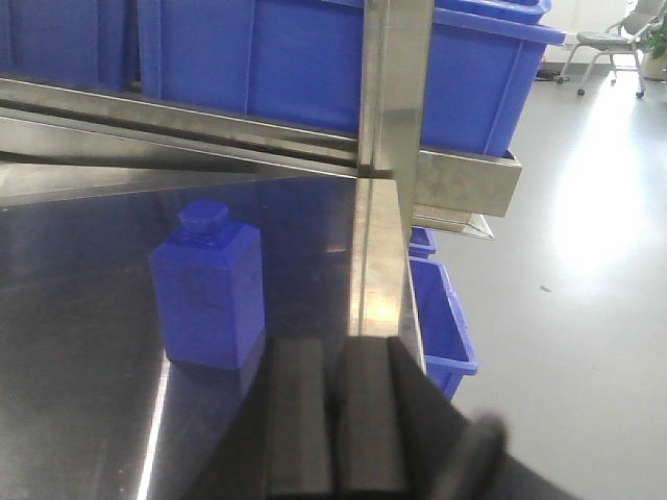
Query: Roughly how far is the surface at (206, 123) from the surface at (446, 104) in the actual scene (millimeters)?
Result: ~279 millimeters
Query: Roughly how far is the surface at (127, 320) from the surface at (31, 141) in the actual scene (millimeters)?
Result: ~343 millimeters
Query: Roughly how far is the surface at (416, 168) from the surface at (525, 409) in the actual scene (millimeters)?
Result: ~1067 millimeters
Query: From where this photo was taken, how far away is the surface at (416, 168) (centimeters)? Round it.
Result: ~56 centimeters
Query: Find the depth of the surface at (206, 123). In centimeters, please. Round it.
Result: ~59 centimeters
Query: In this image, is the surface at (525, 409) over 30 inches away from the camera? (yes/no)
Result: Yes
